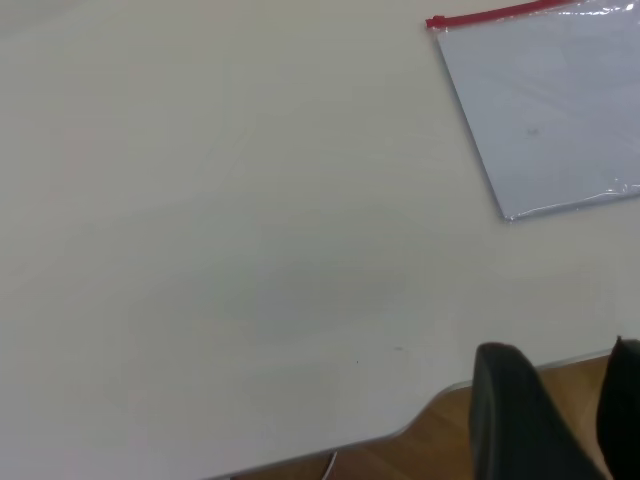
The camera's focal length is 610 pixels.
camera range gap point (220, 47) over point (177, 333) - 118 mm
distance camera to point (499, 151) - 521 mm
point (171, 16) depth - 595 mm
lens-to-point (546, 114) distance - 534 mm
